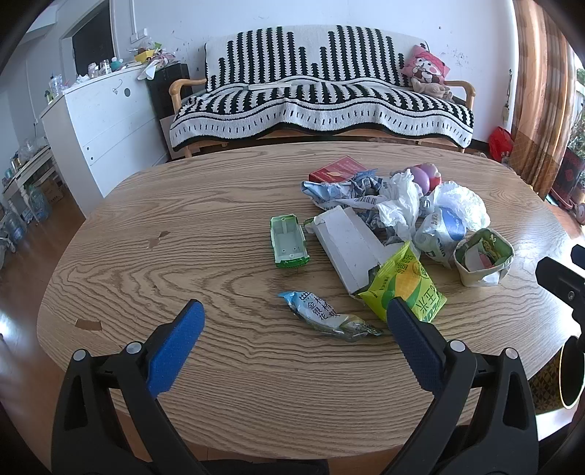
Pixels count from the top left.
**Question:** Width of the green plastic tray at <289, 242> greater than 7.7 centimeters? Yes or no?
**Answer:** No

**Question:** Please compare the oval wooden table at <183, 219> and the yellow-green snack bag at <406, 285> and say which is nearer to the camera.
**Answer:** yellow-green snack bag

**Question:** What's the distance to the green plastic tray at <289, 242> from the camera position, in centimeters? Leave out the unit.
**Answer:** 23.8

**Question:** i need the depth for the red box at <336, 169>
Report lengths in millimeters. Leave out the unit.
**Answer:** 345

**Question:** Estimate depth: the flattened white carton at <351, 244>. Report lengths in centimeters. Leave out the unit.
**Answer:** 21.7

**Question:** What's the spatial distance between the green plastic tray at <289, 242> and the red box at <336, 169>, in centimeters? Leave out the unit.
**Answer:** 17.3

